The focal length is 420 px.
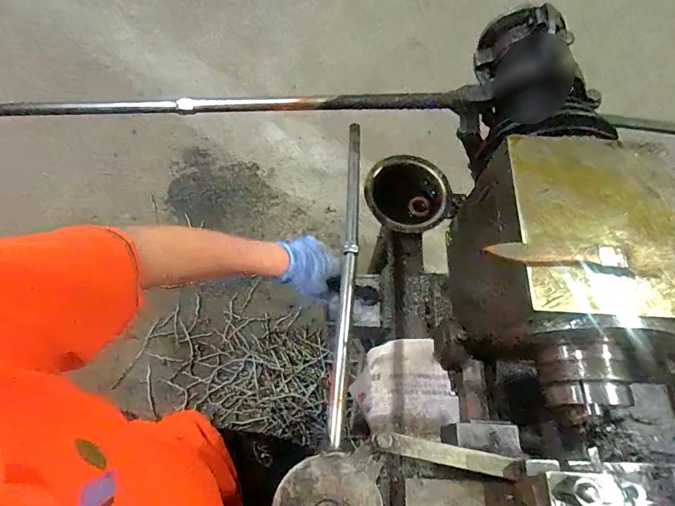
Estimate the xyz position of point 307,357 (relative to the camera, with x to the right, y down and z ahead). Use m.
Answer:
(-0.091, 0.317, 1.283)

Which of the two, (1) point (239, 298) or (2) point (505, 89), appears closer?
(2) point (505, 89)

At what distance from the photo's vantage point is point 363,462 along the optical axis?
0.394 m

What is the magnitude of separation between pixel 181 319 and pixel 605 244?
1.221 m

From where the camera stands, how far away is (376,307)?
0.686 m

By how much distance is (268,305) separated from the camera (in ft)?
4.422

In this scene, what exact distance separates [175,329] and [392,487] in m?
1.059

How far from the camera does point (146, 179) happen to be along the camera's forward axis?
1.516 meters

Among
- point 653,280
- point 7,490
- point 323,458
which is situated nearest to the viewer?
point 7,490

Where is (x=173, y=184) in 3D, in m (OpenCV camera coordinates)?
(-0.603, -0.253, 1.551)

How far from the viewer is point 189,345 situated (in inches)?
51.08

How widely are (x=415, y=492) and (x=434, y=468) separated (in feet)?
0.106

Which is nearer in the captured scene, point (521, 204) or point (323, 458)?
point (521, 204)

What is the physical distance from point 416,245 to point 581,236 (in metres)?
0.346

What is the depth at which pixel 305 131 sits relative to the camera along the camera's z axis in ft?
5.151

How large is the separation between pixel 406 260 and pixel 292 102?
307 mm

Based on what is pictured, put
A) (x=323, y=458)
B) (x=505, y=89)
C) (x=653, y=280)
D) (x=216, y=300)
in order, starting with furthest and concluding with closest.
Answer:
(x=216, y=300) → (x=505, y=89) → (x=323, y=458) → (x=653, y=280)

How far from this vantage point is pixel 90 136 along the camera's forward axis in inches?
57.73

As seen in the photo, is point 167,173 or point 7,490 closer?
point 7,490

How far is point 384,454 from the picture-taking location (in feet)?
1.300

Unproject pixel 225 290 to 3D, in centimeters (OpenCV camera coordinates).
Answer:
(-36.1, 12.2, 135.5)

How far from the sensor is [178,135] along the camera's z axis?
1.546 metres

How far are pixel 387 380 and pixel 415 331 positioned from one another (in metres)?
0.084
